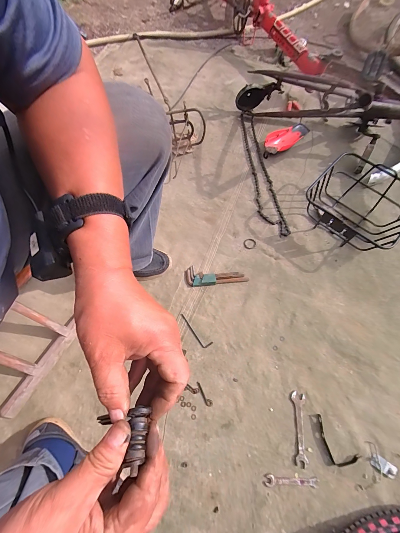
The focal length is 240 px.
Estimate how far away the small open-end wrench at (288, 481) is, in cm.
53.4
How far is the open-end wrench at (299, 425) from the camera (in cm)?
57.2
